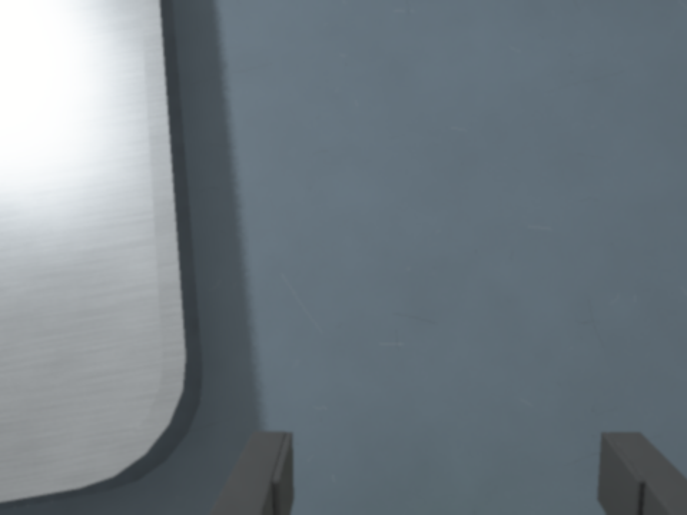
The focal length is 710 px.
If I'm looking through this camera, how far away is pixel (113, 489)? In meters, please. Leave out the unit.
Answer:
0.254
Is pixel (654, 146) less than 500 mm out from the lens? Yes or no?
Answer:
Yes.
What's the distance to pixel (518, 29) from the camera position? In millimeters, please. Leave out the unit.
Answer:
311
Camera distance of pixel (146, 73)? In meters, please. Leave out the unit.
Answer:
0.287
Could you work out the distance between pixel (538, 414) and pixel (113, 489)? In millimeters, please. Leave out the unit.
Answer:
153
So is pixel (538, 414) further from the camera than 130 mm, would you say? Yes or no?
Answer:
Yes.
